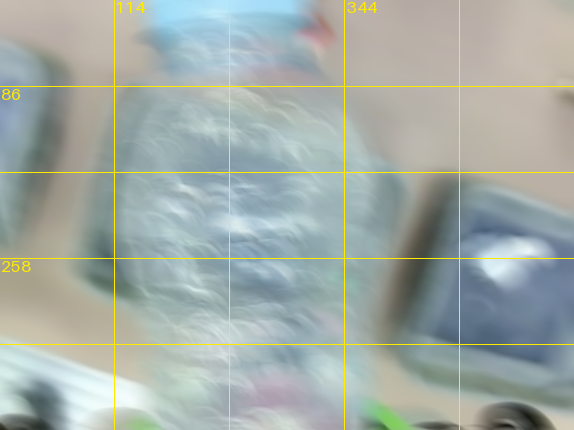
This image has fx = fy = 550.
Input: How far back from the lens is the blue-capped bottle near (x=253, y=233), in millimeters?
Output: 83mm
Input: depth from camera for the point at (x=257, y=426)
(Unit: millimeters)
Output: 86mm
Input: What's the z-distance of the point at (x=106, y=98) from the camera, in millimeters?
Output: 571mm
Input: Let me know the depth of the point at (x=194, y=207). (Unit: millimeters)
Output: 84mm
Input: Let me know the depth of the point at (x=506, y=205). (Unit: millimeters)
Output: 608mm
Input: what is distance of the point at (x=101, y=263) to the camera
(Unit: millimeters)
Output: 569mm
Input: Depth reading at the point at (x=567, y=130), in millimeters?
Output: 616mm
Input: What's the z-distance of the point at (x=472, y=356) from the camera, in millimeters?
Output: 644mm
